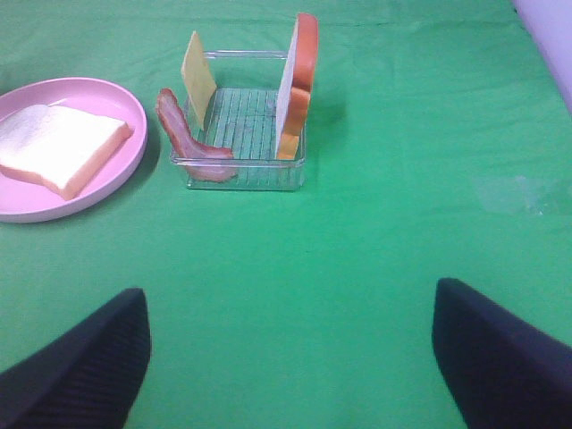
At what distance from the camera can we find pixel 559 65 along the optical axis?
0.59m

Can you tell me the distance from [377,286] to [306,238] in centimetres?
7.9

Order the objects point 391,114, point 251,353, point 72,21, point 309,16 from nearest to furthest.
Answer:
point 251,353 < point 309,16 < point 391,114 < point 72,21

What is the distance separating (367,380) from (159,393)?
156 millimetres

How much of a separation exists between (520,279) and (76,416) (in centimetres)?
39.7

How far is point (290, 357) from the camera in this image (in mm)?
352

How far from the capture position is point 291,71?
16.71 inches

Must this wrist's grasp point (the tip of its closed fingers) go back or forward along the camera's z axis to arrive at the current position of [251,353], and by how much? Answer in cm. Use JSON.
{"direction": "forward", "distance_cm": 23.4}

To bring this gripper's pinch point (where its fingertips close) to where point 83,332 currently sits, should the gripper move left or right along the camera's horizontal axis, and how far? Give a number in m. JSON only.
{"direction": "left", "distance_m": 0.042}

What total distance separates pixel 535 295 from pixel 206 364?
0.28 meters

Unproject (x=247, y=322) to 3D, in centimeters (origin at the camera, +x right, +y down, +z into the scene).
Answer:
(-3.2, 10.2, 37.1)

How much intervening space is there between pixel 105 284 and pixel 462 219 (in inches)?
13.28

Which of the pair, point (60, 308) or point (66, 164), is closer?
point (60, 308)

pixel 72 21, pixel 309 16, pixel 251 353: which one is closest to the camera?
pixel 251 353

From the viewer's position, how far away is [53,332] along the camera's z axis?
36.8 centimetres

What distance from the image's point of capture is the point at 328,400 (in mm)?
331

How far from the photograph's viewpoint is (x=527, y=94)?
0.56m

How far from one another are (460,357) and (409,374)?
26.2 cm

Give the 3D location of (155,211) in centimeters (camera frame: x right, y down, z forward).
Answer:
(-13.0, 1.3, 44.6)

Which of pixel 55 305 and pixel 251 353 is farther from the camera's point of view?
pixel 55 305

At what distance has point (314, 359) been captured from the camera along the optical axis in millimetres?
351

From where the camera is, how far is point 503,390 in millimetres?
88

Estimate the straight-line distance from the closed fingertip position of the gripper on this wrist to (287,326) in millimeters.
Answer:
258

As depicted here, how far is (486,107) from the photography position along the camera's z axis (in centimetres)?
54.4

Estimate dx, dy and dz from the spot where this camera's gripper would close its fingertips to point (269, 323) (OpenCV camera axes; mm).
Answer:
(-14, 72, 250)

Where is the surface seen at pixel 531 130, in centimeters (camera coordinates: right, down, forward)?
(28.1, -7.9, 51.8)
